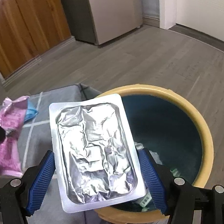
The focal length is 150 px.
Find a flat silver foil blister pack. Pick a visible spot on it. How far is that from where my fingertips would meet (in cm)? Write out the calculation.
Where the fingertips would meet: pixel (99, 156), depth: about 12.9 cm
Flat silver foil blister pack: pixel (96, 153), depth: about 11.4 cm
Forward = object depth - fingertip depth = 11.4 - 12.9 = -1.5 cm
Right of the fingertips: about -0.3 cm
Down from the fingertips: about -0.6 cm
Total distance = sqrt(forward^2 + right^2 + down^2) = sqrt((-1.5)^2 + (-0.3)^2 + (-0.6)^2) = 1.6 cm
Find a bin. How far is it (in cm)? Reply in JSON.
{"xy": [207, 146], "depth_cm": 19.3}
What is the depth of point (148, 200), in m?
0.32
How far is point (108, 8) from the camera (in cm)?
81.7
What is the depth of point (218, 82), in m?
0.61
